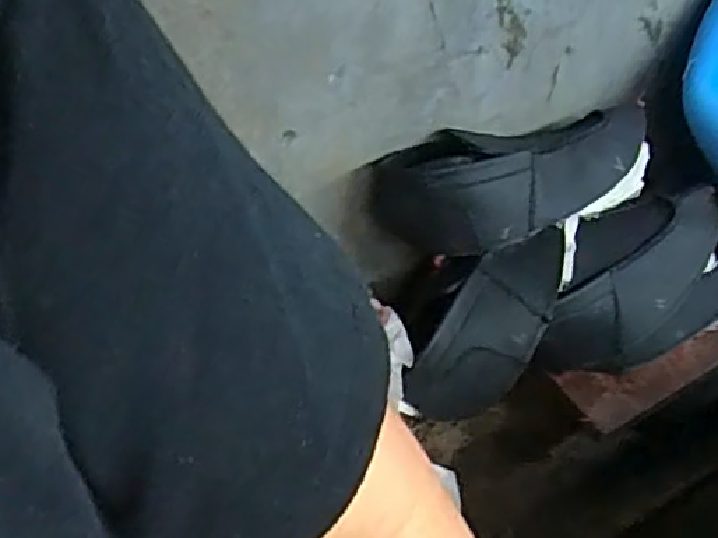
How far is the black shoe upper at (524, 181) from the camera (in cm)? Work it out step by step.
Opposite edges: (368, 200), (637, 162)
Actual size ≈ 25.8 cm
Size in the image = √((637 − 368)² + (200 − 162)²) = 272 px
Focal length ≈ 820 px
Distance from the camera = focal length × actual size / size in the image = 820 × 25.8 / 272 = 77.8 cm
